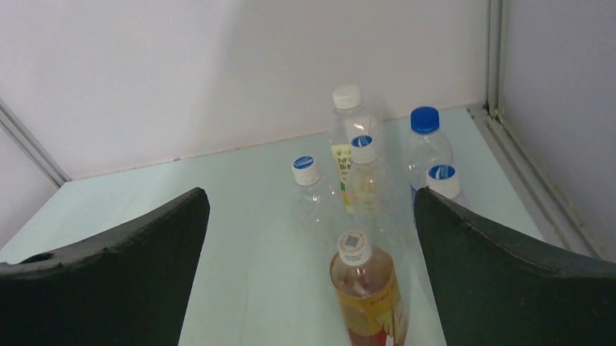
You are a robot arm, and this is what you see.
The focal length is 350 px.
required jaw opening for the cap near (425, 114) ... 2.9 cm.
Distance (the amber-filled bottle near (362, 265), the cap near (425, 114)) ... 17.4 cm.
the cap near (425, 114) range from camera ... 37.6 cm.
